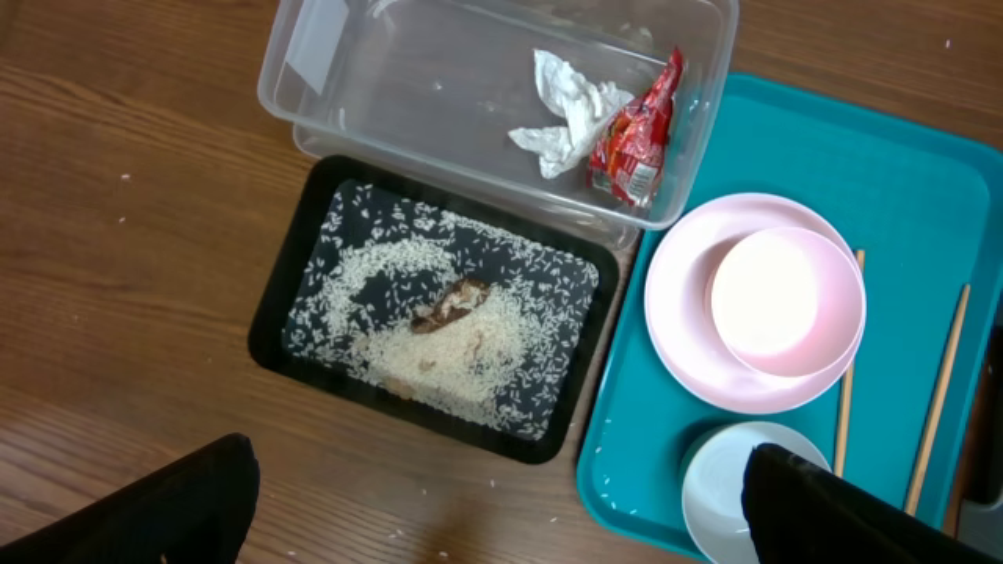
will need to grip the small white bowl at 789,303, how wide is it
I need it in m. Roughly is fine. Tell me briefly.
Roughly 0.11 m.
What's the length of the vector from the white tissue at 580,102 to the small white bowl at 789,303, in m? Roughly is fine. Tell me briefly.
Looks like 0.24 m.
